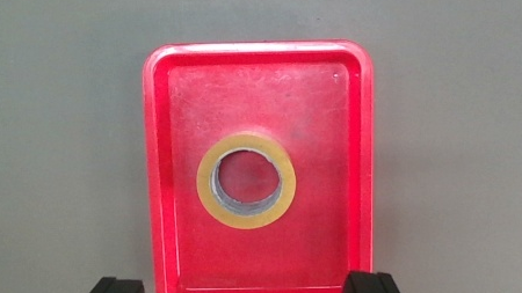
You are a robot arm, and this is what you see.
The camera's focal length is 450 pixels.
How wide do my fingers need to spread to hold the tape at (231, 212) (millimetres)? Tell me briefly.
To fit around the tape at (231, 212), the fingers should spread 113 millimetres.
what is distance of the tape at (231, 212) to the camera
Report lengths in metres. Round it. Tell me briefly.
The camera sees the tape at (231, 212) at a depth of 0.52 metres.
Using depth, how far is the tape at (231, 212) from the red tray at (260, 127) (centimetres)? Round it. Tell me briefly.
The distance of the tape at (231, 212) from the red tray at (260, 127) is about 11 centimetres.
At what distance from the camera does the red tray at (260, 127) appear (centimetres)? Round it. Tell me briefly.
Looking through the camera, the red tray at (260, 127) is about 56 centimetres away.
